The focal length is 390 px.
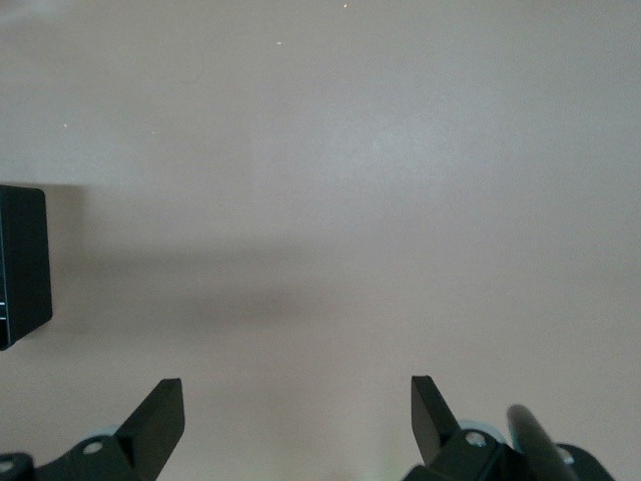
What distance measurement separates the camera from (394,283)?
0.644 metres

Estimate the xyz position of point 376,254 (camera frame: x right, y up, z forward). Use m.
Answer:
(0.087, -0.020, 0.637)

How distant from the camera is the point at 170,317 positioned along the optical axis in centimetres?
65.8

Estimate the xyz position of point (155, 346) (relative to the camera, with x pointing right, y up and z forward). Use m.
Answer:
(-0.289, -0.180, 0.666)

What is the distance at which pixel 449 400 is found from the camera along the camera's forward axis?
671 millimetres

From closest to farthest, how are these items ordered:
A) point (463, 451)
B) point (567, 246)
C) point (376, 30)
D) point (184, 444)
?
1. point (463, 451)
2. point (376, 30)
3. point (567, 246)
4. point (184, 444)

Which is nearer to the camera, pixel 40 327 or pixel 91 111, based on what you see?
pixel 91 111

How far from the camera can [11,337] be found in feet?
1.829

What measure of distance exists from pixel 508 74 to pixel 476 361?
46.8 centimetres

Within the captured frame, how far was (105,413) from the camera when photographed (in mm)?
684

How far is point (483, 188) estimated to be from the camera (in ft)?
2.034

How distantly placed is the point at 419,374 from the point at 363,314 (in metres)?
0.146

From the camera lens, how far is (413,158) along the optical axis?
0.615m

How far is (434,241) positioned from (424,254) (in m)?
0.027

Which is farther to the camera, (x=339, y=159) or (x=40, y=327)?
(x=40, y=327)

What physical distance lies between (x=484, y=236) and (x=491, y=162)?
11.9cm

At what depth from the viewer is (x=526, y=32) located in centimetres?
58.6
